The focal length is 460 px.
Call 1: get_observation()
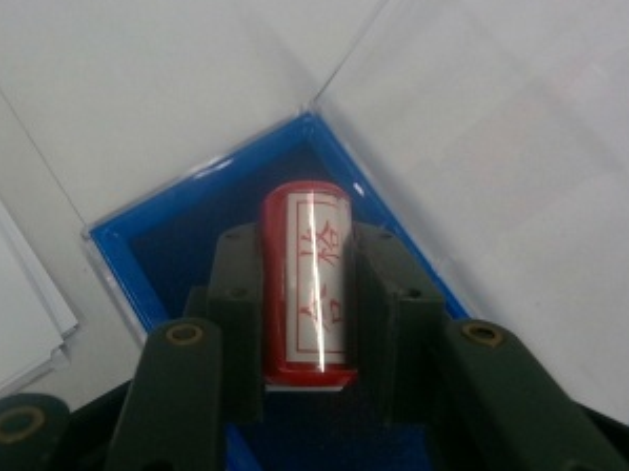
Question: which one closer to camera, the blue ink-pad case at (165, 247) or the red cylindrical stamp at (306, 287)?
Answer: the red cylindrical stamp

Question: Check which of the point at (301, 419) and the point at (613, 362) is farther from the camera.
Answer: the point at (613, 362)

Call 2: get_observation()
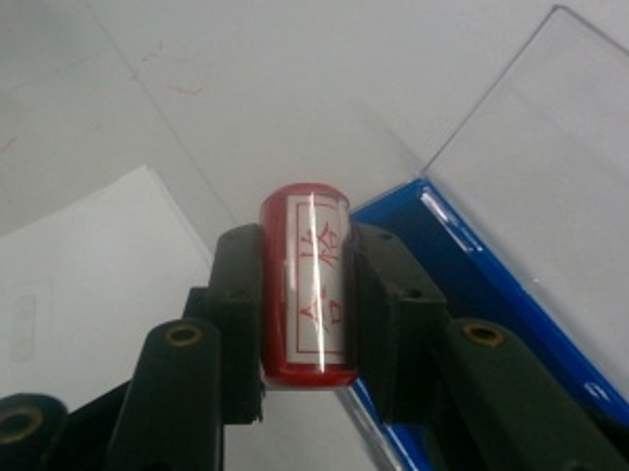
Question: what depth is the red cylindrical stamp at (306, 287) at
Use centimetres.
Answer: roughly 9.1 cm

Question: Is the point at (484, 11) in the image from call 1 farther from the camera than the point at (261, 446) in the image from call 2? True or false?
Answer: true

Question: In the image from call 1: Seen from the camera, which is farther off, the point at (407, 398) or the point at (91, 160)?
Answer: the point at (91, 160)

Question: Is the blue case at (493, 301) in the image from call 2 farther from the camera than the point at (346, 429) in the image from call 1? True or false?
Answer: true

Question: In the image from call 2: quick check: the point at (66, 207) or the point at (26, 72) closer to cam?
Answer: the point at (66, 207)

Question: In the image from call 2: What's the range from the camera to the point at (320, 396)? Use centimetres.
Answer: roughly 18.5 cm

